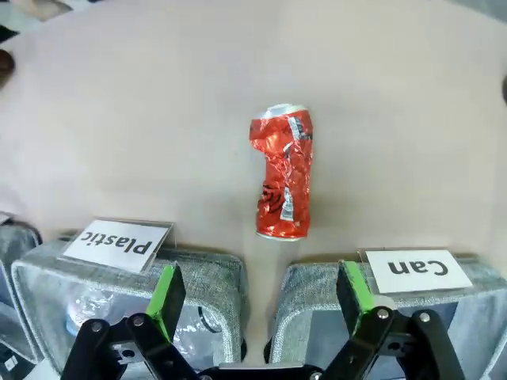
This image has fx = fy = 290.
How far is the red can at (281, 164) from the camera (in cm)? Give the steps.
Physical span: about 12.2 cm
Edge pixels: (281, 104), (281, 239)
Apparent span = 239 - 104 = 135 px
Depth = focal length * physical span / apparent span = 290 * 12.2 / 135 = 26.2 cm
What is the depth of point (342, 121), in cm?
27.7
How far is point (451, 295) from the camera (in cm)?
21.0
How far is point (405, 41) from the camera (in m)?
0.249
